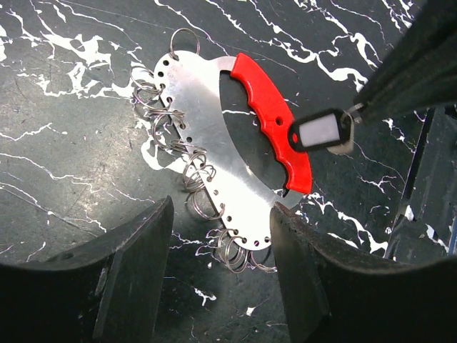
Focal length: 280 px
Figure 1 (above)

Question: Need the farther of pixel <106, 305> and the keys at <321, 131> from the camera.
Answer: keys at <321, 131>

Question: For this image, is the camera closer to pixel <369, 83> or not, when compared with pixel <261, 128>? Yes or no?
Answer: yes

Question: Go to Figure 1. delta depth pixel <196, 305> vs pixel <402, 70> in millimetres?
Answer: 58

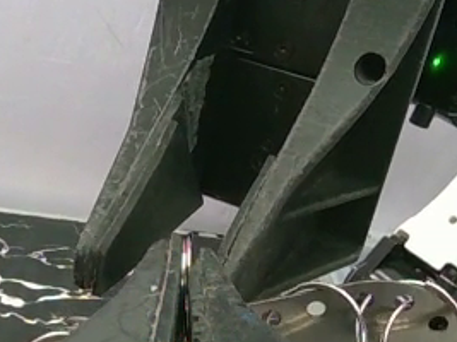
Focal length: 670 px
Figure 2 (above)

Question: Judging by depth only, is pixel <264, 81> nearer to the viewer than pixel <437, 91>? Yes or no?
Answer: yes

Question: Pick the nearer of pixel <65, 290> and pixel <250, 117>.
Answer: pixel <250, 117>

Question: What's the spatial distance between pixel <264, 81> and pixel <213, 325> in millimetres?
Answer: 128

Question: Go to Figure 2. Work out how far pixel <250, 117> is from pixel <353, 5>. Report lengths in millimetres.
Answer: 51

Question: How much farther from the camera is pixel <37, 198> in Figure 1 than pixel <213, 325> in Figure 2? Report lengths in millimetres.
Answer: 62

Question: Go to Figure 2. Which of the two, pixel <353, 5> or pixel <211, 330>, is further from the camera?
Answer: pixel <353, 5>

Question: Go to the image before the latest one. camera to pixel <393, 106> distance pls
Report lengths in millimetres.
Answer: 128

